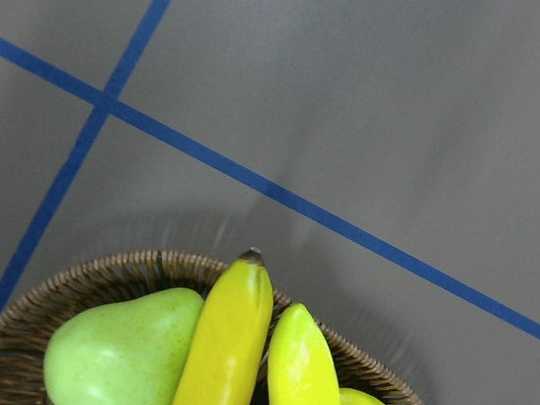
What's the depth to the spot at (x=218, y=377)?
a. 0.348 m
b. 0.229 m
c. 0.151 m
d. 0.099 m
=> b. 0.229 m
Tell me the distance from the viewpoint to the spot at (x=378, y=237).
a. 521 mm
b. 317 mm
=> b. 317 mm
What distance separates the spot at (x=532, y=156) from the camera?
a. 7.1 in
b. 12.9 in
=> b. 12.9 in
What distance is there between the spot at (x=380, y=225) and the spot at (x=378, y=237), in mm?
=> 8 mm.
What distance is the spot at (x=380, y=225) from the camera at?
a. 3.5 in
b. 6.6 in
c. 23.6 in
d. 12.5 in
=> d. 12.5 in
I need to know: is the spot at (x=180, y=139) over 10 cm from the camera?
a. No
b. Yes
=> b. Yes
